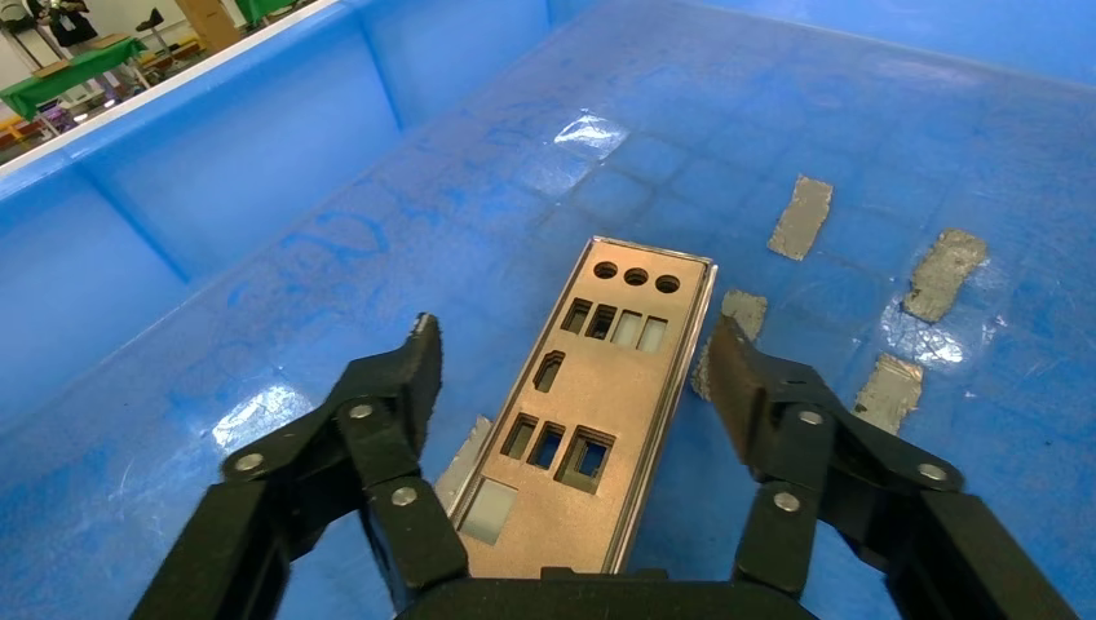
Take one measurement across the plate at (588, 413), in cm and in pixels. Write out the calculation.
Real size ≈ 5.2 cm
Opposite edges: (511, 391), (664, 440)
Apparent size = sqrt((664 - 511)^2 + (440 - 391)^2) = 161 px
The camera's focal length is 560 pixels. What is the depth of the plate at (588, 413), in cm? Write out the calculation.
Depth = focal length * real size / apparent size = 560 * 5.2 / 161 = 18.1 cm
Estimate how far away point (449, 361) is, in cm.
21.9
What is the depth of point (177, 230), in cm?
24.2
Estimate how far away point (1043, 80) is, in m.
0.28
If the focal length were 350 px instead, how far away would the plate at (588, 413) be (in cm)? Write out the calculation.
Depth = focal length * real size / apparent size = 350 * 5.2 / 161 = 11.3 cm
